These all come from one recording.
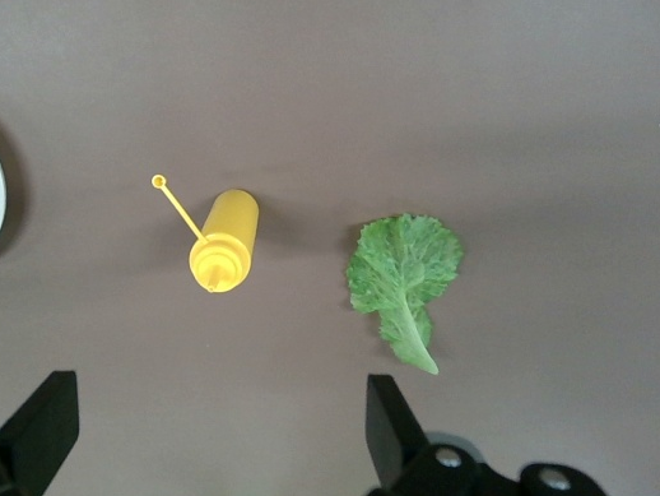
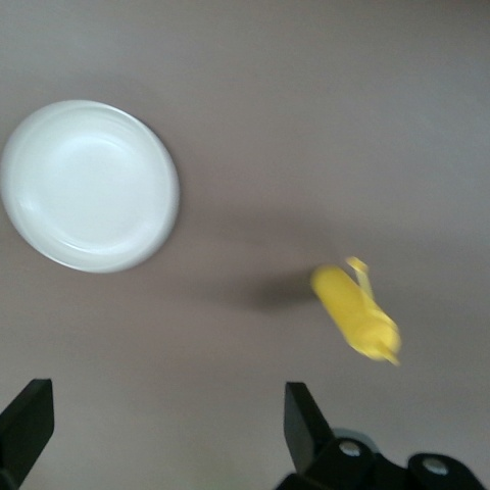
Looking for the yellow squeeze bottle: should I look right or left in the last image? right
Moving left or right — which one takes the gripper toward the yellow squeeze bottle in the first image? left
